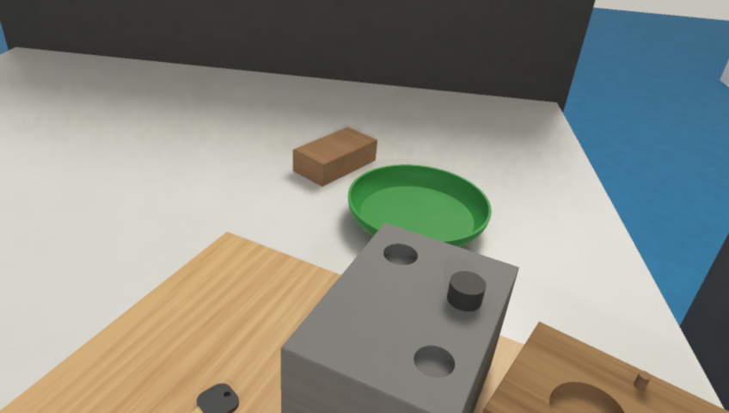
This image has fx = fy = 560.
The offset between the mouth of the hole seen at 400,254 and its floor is 0.008 m.
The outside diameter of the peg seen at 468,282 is 0.018 m.
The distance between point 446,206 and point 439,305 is 0.225 m.
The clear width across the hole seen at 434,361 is 0.018 m.
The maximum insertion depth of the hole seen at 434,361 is 0.006 m.
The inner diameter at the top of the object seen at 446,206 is 0.116 m.
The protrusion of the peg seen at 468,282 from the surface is 0.011 m.
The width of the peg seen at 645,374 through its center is 0.006 m.
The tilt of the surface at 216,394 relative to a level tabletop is 0°.
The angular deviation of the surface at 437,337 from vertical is 90°.
